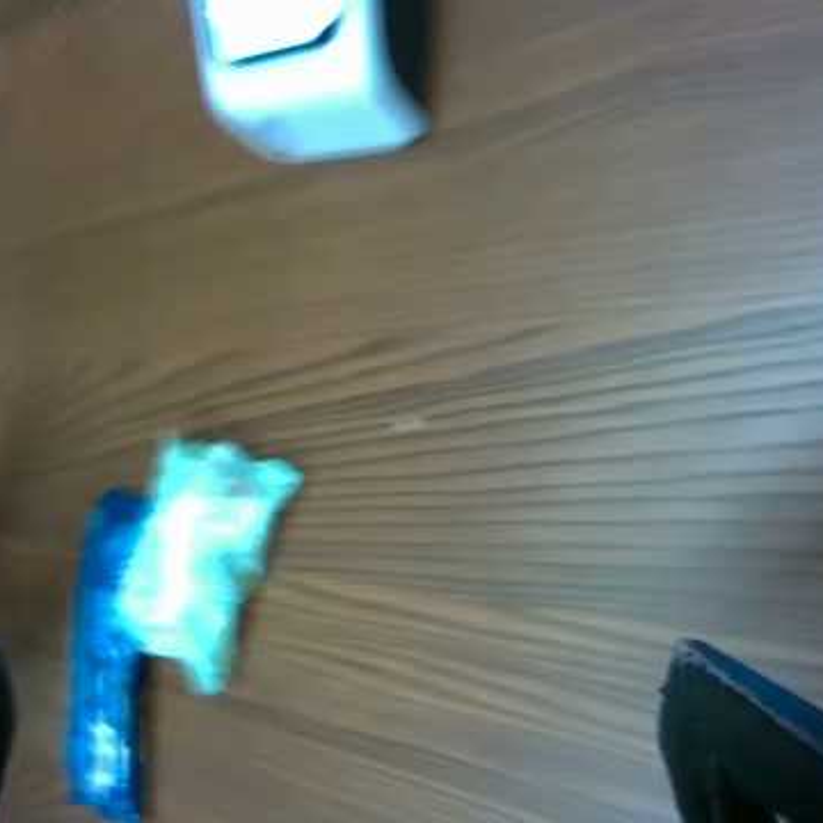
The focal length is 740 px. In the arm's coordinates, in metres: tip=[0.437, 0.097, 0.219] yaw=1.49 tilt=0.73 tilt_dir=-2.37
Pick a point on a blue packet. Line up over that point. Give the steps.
Blue packet: pixel (104, 734)
Going straight down, the gripper lands at: (666, 512)
Offset right in the picture ≈ -0.304 m
Offset up in the picture ≈ -0.149 m
Picture right, in the arm's axes = (cos(yaw), sin(yaw)) = (cos(1.49), sin(1.49)) = (0.081, 0.997)
Picture up, in the arm's axes = (-sin(yaw), cos(yaw)) = (-0.997, 0.081)
Move = offset right × picture right + offset up × picture up = -0.304 × (0.081, 0.997) + (-0.149) × (-0.997, 0.081) = (0.124, -0.315) m
Goal = tip + move = (0.437, 0.097) + (0.124, -0.315) = (0.561, -0.218) m
Length of the move = √(0.124² + (-0.315)²) = 0.339 m
Lined up before the move (within 0.02 m)? 0.339 ≥ 0.02, so no
